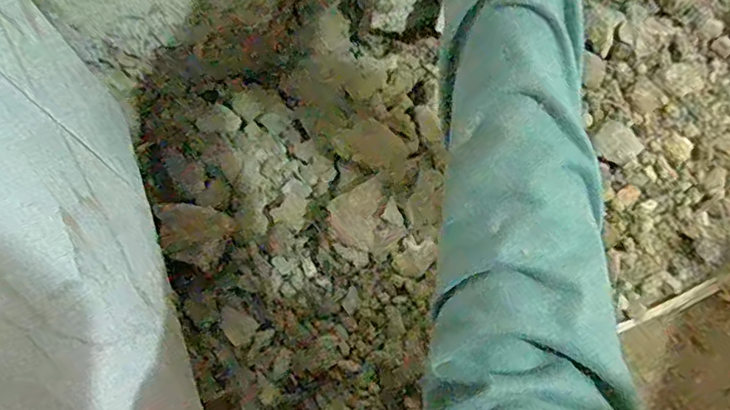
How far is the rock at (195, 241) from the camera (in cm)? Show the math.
Endpoints: (159, 229), (235, 229)
Physical span ~ 7.9 cm
Span in the image = 235 - 159 = 76 px
Focal length ~ 560 px
Depth = focal length * physical span / span in the image = 560 * 7.9 / 76 = 58.2 cm
